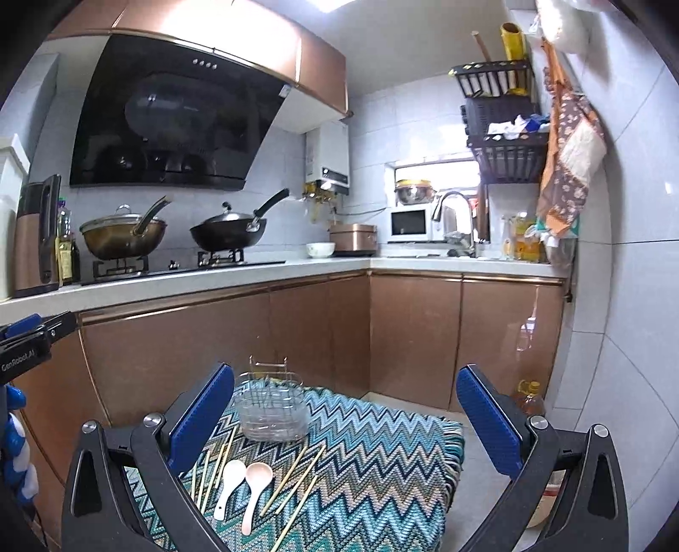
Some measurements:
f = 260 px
> At what distance from the camera does the spot at pixel (324,365) appear, in m? No need to be exact.
Roughly 1.03 m from the viewpoint.
> At what distance from the camera does the spot at pixel (155,282) appear, in m? No need to be exact.
Roughly 0.48 m from the viewpoint.
> At what distance from the camera does the spot at pixel (454,214) appear, in m? No need to be exact.
Roughly 1.47 m from the viewpoint.
> At what distance from the camera does the spot at pixel (239,192) appear, in m? No need to be exact.
Roughly 1.25 m from the viewpoint.
